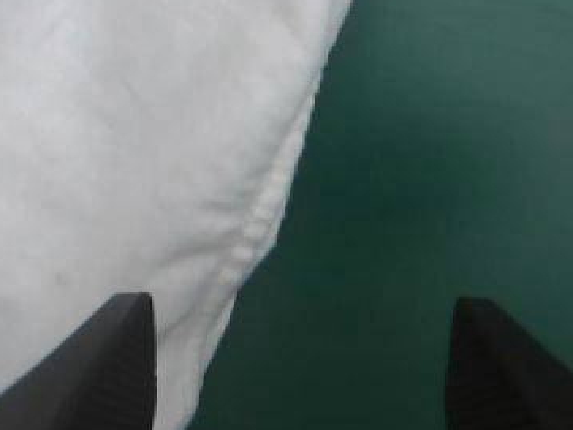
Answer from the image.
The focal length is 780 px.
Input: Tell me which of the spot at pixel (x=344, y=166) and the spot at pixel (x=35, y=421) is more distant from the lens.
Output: the spot at pixel (x=344, y=166)
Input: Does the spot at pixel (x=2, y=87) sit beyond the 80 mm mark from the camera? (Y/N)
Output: Y
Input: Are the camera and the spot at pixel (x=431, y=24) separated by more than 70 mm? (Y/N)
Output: Y
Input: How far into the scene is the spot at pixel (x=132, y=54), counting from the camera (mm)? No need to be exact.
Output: It's about 158 mm away.
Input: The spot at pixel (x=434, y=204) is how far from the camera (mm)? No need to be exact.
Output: About 179 mm from the camera.
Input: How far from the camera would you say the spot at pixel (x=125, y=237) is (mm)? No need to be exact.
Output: That's 164 mm.
